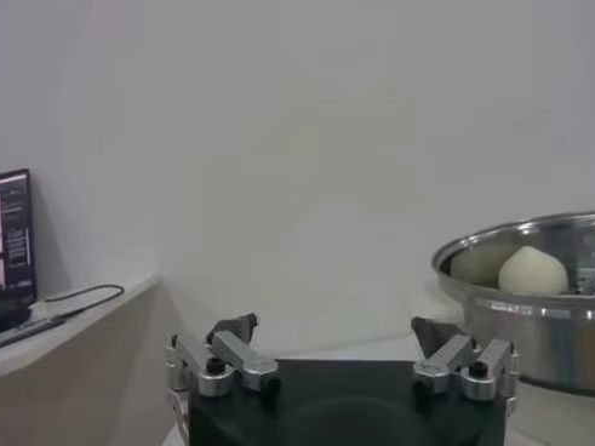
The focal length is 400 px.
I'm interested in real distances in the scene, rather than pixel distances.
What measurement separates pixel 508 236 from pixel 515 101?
31.7 centimetres

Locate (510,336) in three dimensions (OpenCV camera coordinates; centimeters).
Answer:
(16.3, 8.6, 29.3)

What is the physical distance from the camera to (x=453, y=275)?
0.42 meters

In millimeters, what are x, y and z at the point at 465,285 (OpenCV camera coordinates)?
(139, 51, 321)

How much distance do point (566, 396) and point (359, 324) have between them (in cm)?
48.3

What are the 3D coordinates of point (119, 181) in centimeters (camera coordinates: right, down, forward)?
(-34.7, -8.2, 79.9)

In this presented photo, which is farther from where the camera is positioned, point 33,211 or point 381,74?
point 33,211

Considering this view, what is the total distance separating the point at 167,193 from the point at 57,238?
0.26 meters

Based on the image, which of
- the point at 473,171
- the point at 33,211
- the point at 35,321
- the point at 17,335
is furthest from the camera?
the point at 33,211

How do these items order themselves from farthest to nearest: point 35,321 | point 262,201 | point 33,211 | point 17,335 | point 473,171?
point 33,211 → point 262,201 → point 473,171 → point 35,321 → point 17,335

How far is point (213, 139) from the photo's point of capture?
2.490ft

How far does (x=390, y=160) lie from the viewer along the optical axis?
707 mm

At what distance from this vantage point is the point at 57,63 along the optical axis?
0.80m

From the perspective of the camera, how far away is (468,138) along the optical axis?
0.68 m

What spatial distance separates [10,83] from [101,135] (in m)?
0.22

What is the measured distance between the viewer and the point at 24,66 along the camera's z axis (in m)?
0.81

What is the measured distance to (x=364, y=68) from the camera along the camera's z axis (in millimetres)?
701

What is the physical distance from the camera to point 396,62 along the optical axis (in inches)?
27.17

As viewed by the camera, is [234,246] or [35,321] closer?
[35,321]

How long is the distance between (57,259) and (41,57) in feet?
1.31

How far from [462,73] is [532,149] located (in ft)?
0.59

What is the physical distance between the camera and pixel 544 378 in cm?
28.1

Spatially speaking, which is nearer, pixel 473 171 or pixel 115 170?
pixel 473 171
